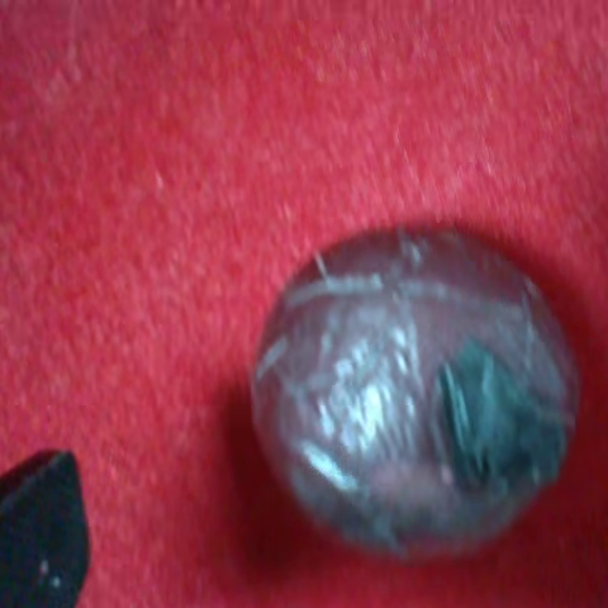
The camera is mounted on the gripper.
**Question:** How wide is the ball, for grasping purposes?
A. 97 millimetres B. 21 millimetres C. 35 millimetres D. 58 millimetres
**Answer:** D.

